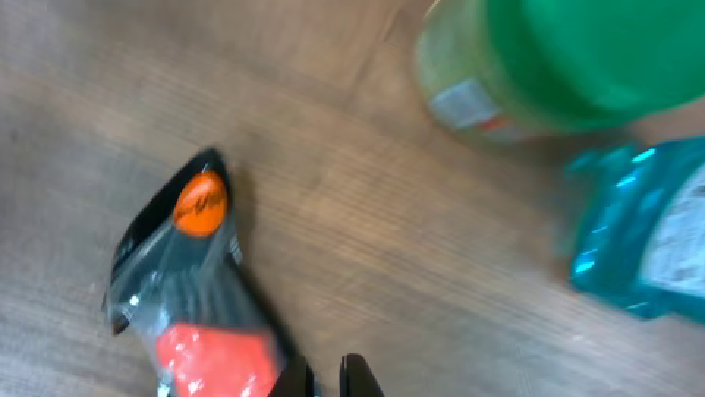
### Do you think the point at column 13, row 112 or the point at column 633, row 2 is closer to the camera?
point at column 633, row 2

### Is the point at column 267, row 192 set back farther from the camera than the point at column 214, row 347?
yep

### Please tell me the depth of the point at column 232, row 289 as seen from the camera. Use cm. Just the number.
16.3

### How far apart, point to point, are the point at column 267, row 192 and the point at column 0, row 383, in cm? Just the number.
12.3

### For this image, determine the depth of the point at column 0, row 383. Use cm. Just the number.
16.8

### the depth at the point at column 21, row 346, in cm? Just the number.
17.0

